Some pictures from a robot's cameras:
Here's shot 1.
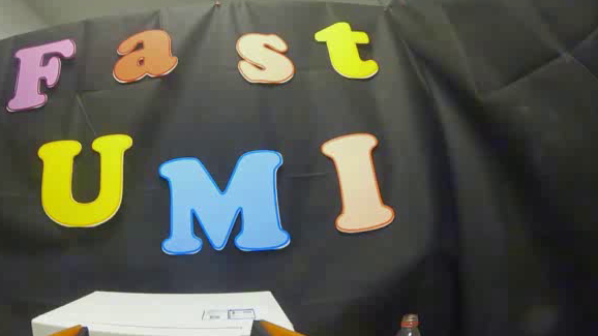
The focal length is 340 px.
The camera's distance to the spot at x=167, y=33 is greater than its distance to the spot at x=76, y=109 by 179 mm.
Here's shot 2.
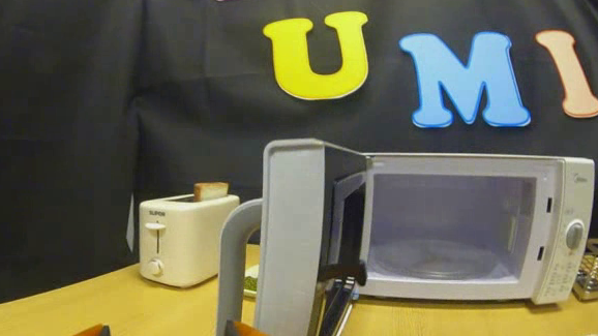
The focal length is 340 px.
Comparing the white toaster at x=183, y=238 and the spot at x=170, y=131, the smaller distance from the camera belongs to the white toaster at x=183, y=238.
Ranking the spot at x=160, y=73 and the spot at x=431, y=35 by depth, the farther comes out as the spot at x=160, y=73.
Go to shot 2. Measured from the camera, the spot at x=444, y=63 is 849 mm away.
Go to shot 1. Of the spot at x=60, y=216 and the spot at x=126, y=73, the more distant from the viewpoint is the spot at x=126, y=73.
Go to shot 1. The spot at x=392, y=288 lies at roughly 811 mm from the camera.
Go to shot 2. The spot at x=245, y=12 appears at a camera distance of 1016 mm.
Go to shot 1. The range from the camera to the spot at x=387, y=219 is 879 mm.
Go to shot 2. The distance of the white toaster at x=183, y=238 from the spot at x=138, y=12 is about 1009 mm.
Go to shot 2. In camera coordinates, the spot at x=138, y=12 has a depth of 1019 mm.
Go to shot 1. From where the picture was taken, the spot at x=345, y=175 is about 928 mm away.
